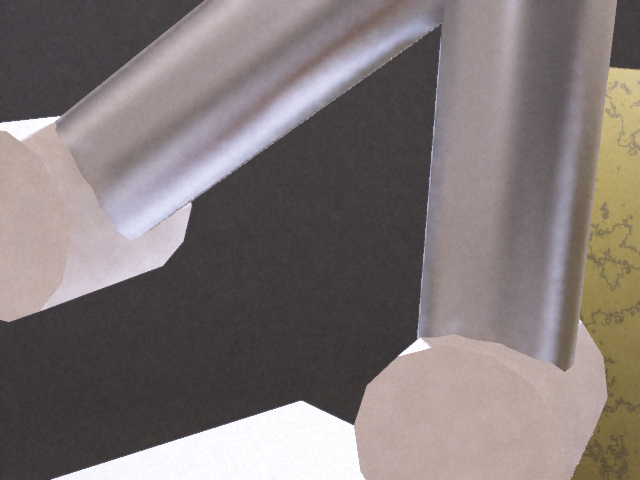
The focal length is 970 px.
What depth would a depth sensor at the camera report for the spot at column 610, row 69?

Approx. 948 mm.

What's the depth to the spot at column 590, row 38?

Approx. 421 mm.

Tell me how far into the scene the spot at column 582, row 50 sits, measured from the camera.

Approx. 419 mm.

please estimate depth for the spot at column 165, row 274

Approx. 3019 mm.

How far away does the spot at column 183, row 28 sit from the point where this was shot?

Approx. 473 mm.

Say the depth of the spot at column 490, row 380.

Approx. 431 mm.

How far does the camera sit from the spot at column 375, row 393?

Approx. 457 mm.

